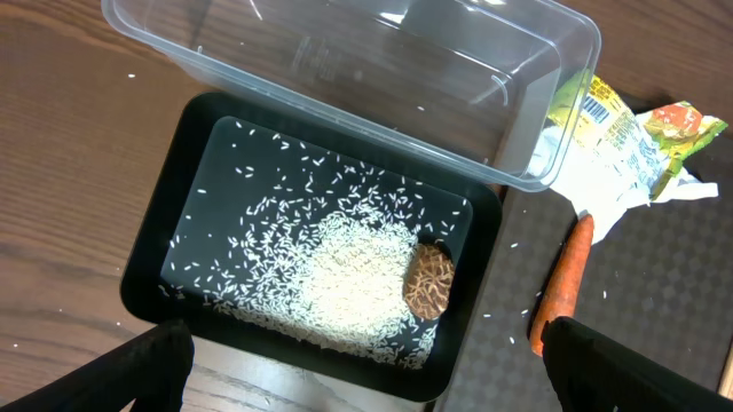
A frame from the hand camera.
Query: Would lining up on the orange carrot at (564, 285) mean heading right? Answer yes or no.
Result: Yes
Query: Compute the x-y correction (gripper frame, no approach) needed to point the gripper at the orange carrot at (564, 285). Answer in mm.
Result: Right 175 mm, down 138 mm
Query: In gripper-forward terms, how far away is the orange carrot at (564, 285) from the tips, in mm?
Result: 197 mm
